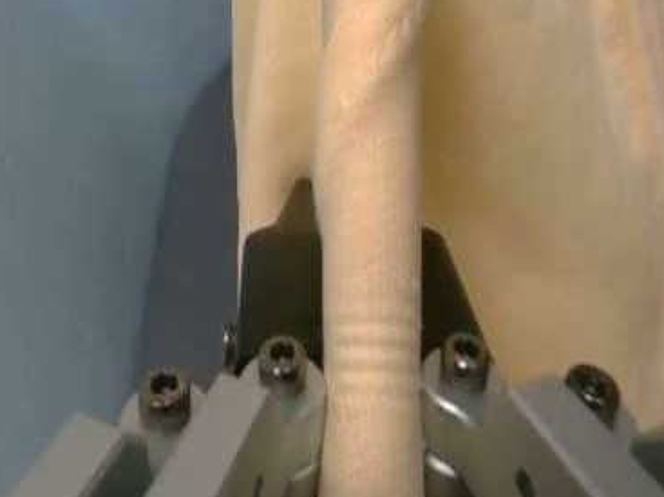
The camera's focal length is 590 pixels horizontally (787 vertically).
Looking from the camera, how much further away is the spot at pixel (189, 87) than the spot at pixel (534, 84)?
~27.3in
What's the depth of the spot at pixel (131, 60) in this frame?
~30.9in
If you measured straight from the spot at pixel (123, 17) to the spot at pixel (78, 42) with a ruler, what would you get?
~2.8in
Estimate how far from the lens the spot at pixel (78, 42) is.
~28.3in
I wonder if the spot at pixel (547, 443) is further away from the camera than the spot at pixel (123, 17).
no
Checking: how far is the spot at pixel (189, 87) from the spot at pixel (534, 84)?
~29.8in
